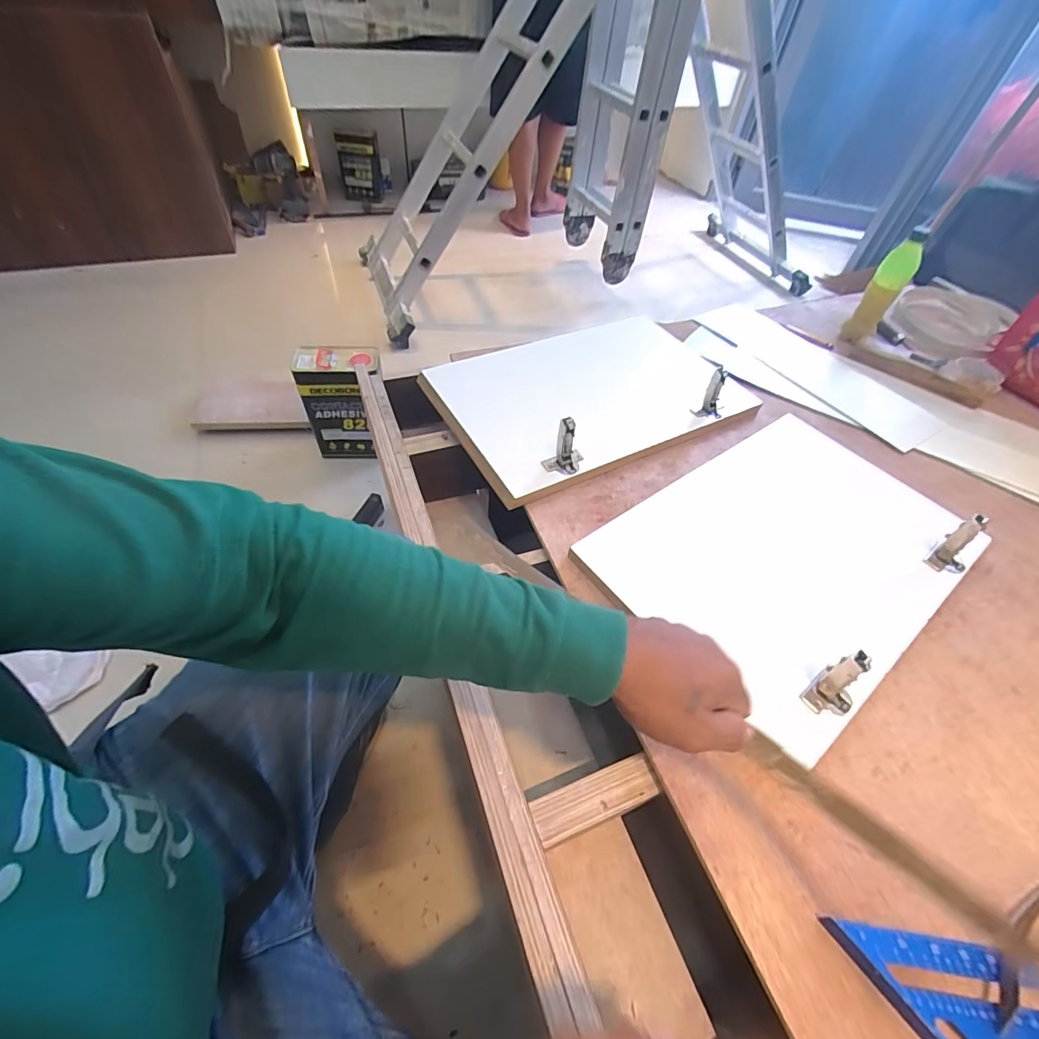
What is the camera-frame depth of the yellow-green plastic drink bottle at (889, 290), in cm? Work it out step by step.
Opposite edges: (927, 227), (845, 342)
True span across the line of sight ≈ 28.1 cm
Span in the image = √((927 − 845)² + (342 − 227)²) = 141 px
Focal length ≈ 460 px
Distance = focal length × true span ÷ span in the image = 460 × 28.1 ÷ 141 = 91.7 cm
